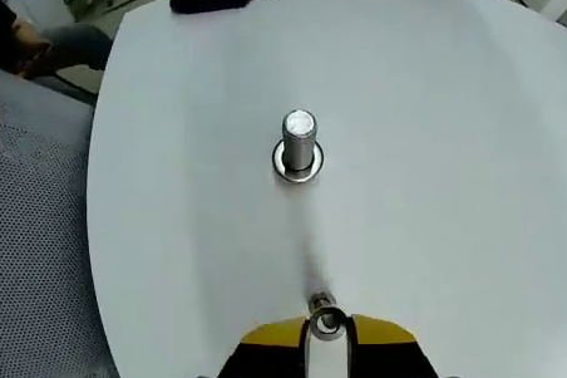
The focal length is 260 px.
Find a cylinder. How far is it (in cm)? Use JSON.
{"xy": [297, 124], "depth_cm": 14.1}
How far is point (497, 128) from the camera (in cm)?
23.3
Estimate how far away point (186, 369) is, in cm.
15.7
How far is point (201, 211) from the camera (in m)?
0.187
